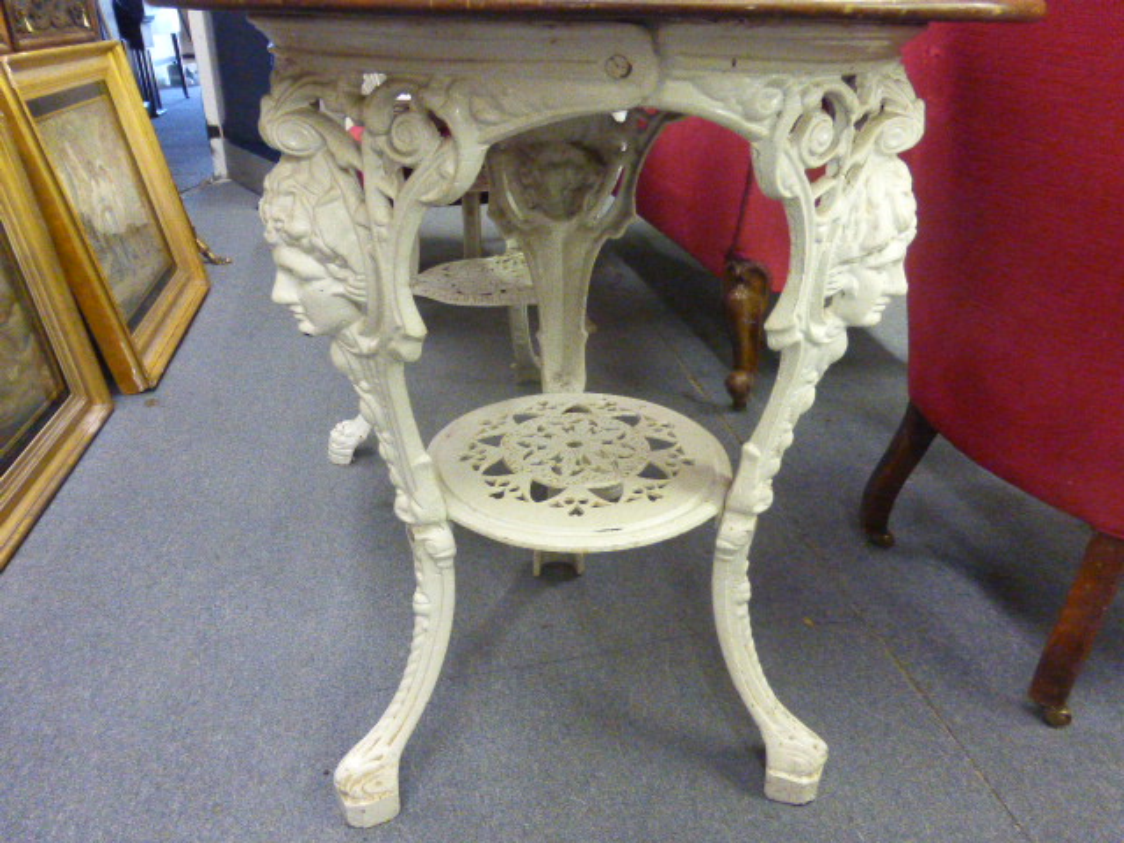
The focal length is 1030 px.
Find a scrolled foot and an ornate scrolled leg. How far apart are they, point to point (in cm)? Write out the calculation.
Scrolled foot: pixel (794, 764), depth ≈ 100.3 cm
Ornate scrolled leg: pixel (367, 334), depth ≈ 86.1 cm
Difference across the image ≈ 56.6 cm
Depth difference = 100.3 - 86.1 = 14.2 cm
Straight-line distance = √(difference across the image² + depth difference²) = √(56.6² + 14.2²) = 58.4 cm
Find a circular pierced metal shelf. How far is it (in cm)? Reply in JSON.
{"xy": [580, 471], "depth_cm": 106.5}
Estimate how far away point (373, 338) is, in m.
0.858
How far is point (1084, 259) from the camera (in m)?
0.953
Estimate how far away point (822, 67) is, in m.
0.756
